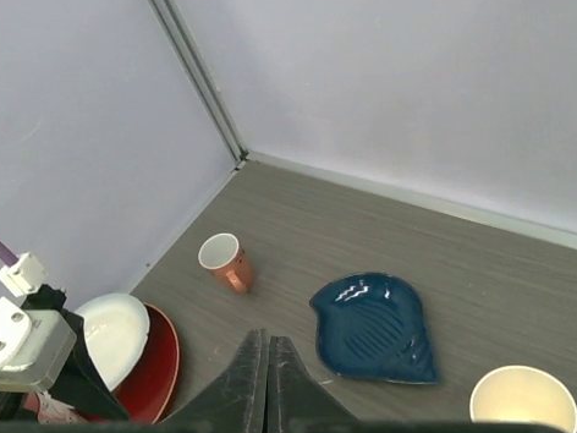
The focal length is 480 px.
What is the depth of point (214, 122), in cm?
97.8
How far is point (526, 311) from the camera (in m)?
0.609
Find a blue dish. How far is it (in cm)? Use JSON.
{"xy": [371, 333], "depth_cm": 65.4}
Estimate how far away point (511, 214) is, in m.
0.697
